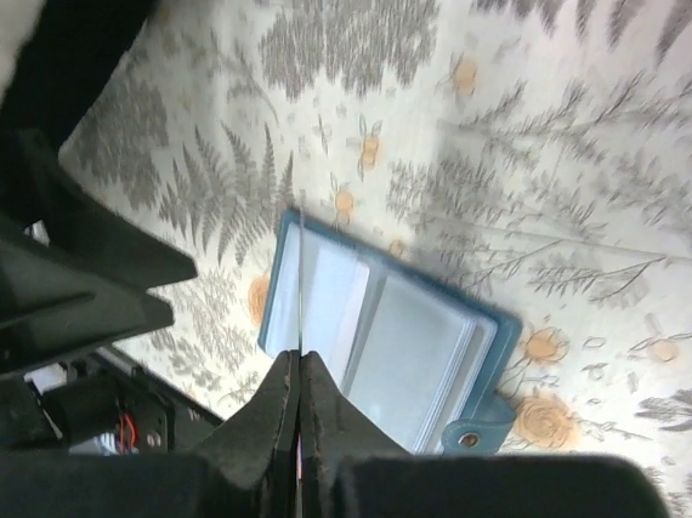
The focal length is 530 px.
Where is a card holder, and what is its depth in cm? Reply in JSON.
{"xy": [414, 345], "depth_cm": 27.9}
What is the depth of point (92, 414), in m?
0.499
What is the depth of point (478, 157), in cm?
24.9
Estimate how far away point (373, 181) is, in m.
0.290
